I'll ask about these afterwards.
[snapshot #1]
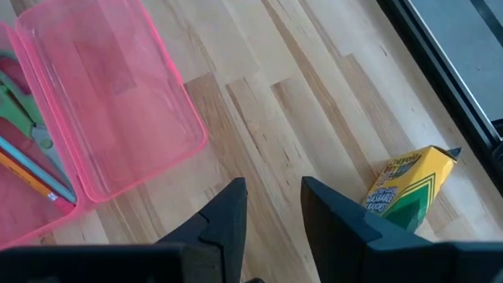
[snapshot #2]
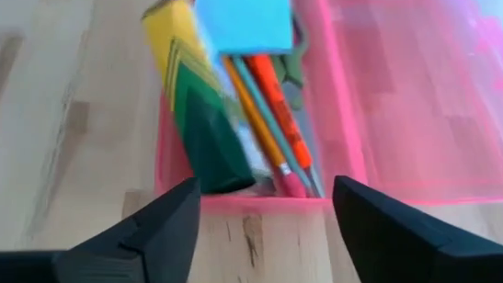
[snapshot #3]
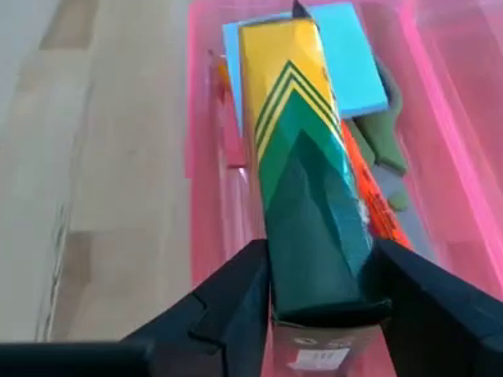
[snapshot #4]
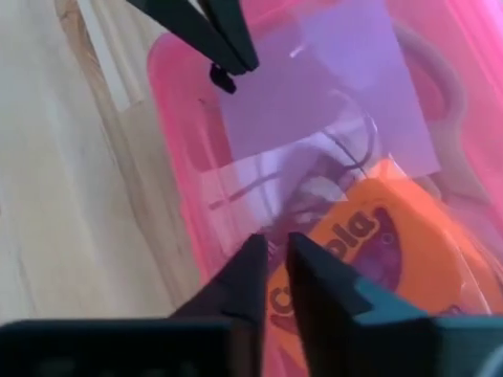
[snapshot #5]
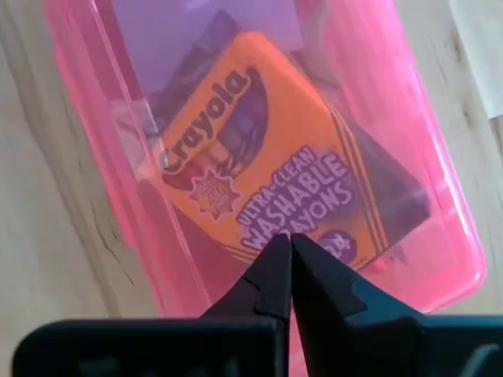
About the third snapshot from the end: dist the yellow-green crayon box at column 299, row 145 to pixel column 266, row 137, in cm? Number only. 1.0
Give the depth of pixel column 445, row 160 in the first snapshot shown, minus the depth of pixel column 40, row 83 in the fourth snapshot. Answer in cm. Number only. 7.0
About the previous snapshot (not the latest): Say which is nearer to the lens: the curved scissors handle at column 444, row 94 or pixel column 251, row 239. pixel column 251, row 239
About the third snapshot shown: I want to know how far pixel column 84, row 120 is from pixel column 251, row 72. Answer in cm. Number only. 14.9
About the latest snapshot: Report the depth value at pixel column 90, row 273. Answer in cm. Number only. 17.3
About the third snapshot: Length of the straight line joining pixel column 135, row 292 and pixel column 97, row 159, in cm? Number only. 7.8
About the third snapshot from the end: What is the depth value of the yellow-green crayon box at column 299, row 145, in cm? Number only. 10.8
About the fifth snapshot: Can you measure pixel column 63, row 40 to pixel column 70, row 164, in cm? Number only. 6.3
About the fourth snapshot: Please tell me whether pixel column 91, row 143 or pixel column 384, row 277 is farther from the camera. pixel column 91, row 143
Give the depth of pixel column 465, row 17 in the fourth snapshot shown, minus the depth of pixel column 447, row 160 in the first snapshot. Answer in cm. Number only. -10.7
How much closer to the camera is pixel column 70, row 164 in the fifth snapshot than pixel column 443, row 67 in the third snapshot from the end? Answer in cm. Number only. 9.1
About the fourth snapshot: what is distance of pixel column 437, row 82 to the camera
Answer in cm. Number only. 13.1
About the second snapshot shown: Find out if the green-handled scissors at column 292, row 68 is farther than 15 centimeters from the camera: yes
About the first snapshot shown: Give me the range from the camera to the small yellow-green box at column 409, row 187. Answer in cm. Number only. 23.1
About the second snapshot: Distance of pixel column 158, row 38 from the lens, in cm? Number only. 14.6
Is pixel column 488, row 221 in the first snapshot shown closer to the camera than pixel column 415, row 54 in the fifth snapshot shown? no
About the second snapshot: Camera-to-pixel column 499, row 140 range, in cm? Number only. 27.6
